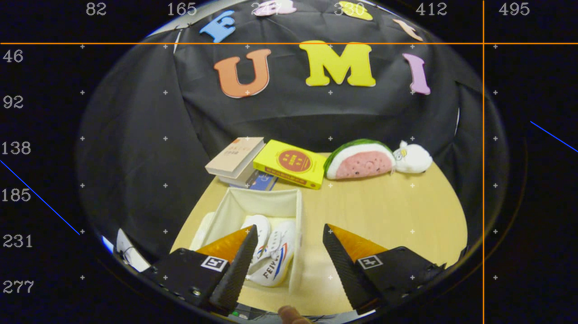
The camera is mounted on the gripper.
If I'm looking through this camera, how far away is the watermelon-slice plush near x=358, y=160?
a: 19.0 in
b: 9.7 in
a

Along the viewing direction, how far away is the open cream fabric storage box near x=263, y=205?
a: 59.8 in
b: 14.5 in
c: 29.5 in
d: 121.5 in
b

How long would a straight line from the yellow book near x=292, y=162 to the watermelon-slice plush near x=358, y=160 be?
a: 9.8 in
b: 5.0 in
a

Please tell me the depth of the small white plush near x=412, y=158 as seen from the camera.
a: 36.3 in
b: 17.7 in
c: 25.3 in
b

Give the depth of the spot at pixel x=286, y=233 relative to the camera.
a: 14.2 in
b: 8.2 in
a

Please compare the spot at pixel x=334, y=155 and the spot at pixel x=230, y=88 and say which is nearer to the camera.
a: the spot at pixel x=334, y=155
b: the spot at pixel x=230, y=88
a

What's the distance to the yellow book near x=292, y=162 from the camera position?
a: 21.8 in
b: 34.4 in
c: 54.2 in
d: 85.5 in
a

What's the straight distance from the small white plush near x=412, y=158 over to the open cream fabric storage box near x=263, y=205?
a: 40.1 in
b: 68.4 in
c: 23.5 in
c

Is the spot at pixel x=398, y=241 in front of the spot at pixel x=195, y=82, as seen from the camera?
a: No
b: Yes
b

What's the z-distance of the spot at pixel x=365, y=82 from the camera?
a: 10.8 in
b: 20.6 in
b

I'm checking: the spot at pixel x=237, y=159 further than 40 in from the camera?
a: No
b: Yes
a

